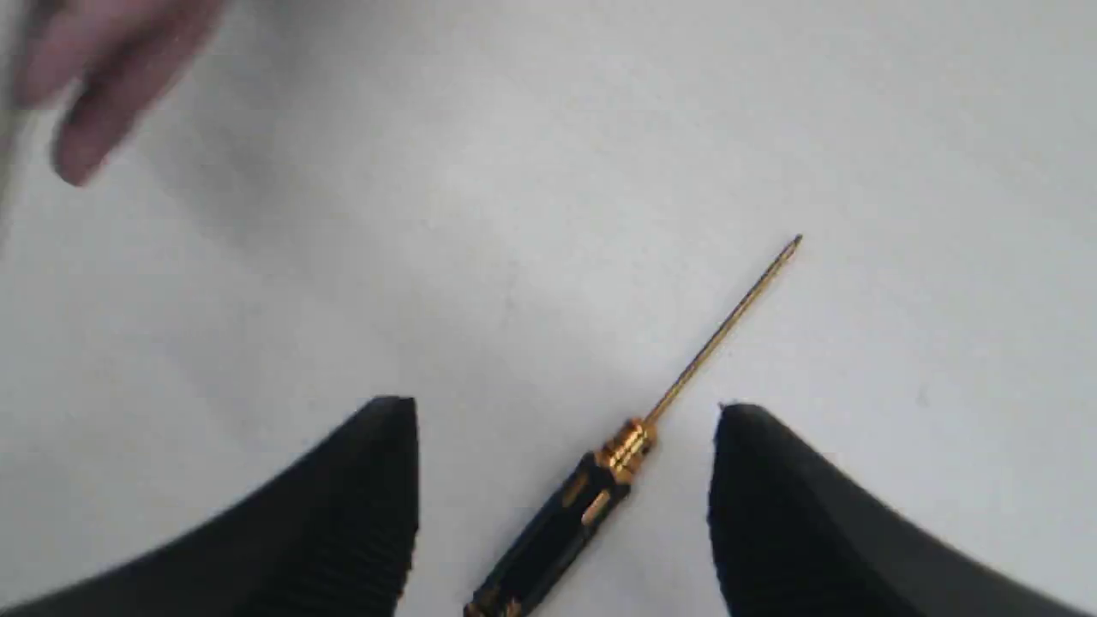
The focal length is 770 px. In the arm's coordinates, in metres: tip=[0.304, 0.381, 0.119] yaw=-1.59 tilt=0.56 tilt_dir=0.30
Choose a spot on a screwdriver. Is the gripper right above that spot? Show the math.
Screwdriver: at (592, 498)
Where the gripper would land: (632, 433)
Offset right in the image ≈ -0.012 m
Offset up in the image ≈ -0.020 m
Image right, in the arm's axes = (cos(yaw), sin(yaw)) = (cos(-1.59), sin(-1.59)) = (-0.019, -1.000)
Image up, in the arm's axes = (-sin(yaw), cos(yaw)) = (1.000, -0.019)
Move = offset right × image right + offset up × image up = -0.012 × (-0.019, -1.000) + (-0.020) × (1.000, -0.019) = (-0.020, 0.012) m
New position = tip + move = (0.304, 0.381) + (-0.020, 0.012) = (0.284, 0.393) m
Length of the move = √((-0.020)² + 0.012²) = 0.023 m
Lined up (within 0.02 m)? 0.023 ≥ 0.02, so no
